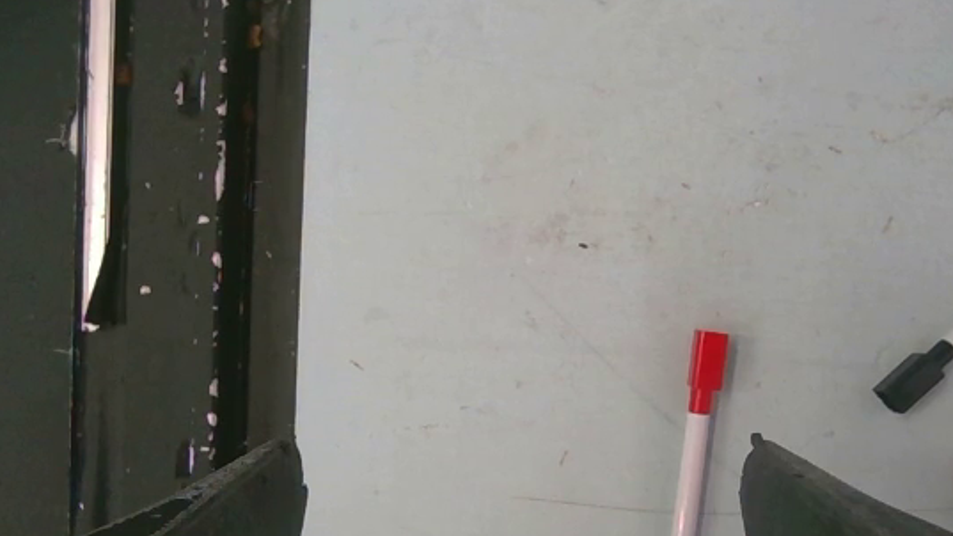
Suppose someone at the camera is told the red-capped marker at (x=712, y=341) is rightward of the black-capped white marker at (x=916, y=375). Were they told the truth?
no
If someone crossed the black-capped white marker at (x=916, y=375) over to the gripper's opposite side, would it move right or left as seen by the camera?
left
Is the gripper's left side, from the camera's view, the side facing the red-capped marker at (x=712, y=341)?
no
